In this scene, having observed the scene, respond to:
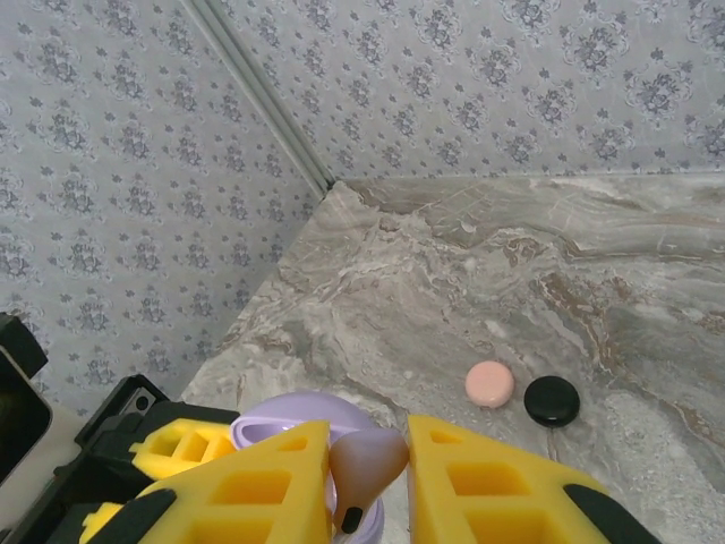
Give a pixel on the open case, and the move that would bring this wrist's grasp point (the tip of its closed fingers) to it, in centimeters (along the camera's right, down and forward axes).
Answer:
(289, 417), offset (-2.3, 0.8, 3.8)

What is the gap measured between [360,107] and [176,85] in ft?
0.974

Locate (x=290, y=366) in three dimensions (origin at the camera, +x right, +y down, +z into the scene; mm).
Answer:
(-103, 132, 622)

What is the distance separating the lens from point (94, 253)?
25.21 inches

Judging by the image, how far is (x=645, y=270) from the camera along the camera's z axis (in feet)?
1.536

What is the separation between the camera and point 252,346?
69.0cm

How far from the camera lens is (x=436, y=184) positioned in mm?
740

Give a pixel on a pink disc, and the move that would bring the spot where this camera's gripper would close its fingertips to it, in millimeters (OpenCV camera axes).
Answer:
(489, 383), offset (127, 77, 355)

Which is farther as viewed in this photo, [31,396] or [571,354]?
[571,354]

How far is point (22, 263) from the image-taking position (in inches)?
22.66

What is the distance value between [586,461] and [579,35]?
44.0 centimetres

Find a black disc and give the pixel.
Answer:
(552, 399)

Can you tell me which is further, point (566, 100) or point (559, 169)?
point (559, 169)

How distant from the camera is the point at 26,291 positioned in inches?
22.95

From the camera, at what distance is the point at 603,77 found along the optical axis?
19.86 inches

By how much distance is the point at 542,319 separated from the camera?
0.489 m

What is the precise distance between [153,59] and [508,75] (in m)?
0.523

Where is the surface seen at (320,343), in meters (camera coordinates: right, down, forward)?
(-0.062, 0.101, 0.624)

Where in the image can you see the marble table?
[476, 272]

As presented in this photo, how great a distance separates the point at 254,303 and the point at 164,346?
16.3 cm

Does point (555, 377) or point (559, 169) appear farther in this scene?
point (559, 169)
